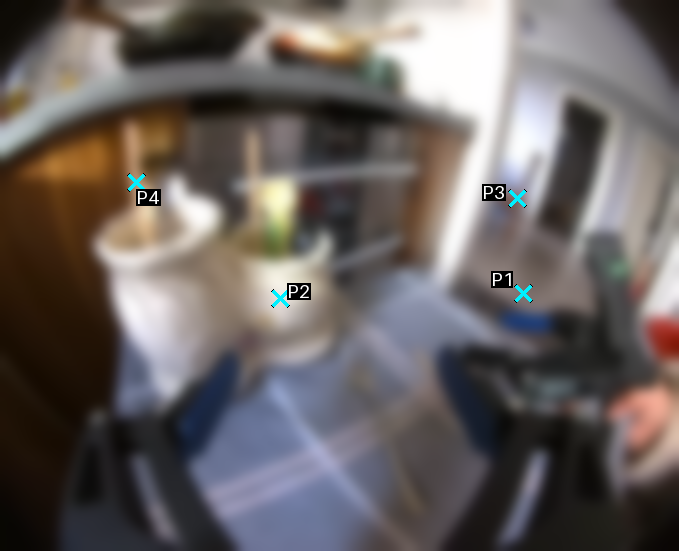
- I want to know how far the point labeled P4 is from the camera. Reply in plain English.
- Maybe 0.125 meters.
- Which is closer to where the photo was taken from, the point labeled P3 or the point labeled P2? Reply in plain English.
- The point labeled P2 is the nearer one.
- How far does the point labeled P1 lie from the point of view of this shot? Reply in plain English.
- The depth is 1.337 meters.
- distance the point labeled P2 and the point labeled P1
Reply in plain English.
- It's about 1.664 meters.
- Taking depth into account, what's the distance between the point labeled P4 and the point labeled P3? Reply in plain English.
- They're about 2.366 meters apart.
